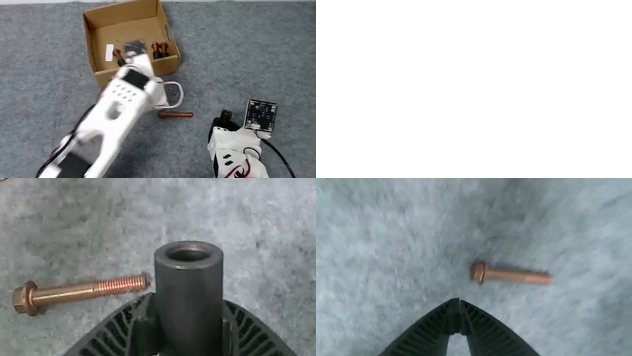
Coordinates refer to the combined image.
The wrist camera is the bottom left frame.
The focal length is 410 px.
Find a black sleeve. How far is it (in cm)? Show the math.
Pixel: (188, 305)
Endpoints: (157, 311), (222, 311)
Span in pixels = 222 - 157 = 65 px
Actual span ≈ 1.9 cm
Distance = focal length · actual span / span in pixels = 410 · 1.9 / 65 = 12.0 cm
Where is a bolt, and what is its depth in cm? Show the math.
Pixel: (82, 290)
Endpoints: (12, 299), (142, 290)
Span in pixels = √((142 - 12)² + (299 - 290)²) = 130 px
Actual span ≈ 7.3 cm
Distance = focal length · actual span / span in pixels = 410 · 7.3 / 130 = 23.0 cm
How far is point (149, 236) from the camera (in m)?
0.259
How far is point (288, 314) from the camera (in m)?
0.230
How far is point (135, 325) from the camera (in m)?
0.115
